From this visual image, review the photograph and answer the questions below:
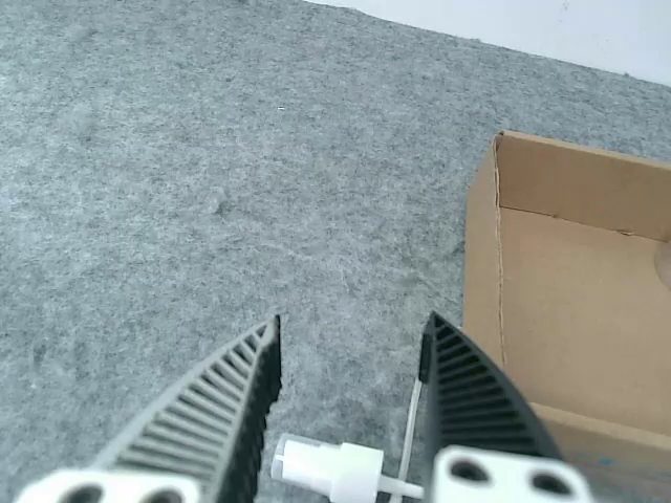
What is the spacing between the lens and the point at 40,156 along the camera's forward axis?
337mm

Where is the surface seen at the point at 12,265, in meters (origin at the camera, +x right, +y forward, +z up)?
(-0.196, 0.288, -0.004)

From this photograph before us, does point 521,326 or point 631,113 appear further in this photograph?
point 631,113

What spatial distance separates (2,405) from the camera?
0.245 metres

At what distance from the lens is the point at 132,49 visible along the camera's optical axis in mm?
412

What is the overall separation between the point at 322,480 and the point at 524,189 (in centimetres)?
23.1

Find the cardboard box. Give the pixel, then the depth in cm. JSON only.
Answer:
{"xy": [566, 284], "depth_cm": 31.3}

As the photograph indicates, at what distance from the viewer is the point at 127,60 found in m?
0.404

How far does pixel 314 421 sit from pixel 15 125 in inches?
12.17

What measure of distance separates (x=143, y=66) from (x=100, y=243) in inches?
7.23

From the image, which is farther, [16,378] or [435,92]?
[435,92]

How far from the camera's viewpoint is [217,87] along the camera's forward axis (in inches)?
15.55

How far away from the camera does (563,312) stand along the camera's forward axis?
302 mm

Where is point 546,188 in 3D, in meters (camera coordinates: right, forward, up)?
(0.143, 0.322, 0.048)

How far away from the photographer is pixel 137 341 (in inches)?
10.60

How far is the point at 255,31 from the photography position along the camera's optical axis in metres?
0.442

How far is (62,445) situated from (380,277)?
0.198 metres

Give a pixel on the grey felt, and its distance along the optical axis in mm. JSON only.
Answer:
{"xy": [158, 157], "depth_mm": 346}

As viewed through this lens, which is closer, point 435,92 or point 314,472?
point 314,472
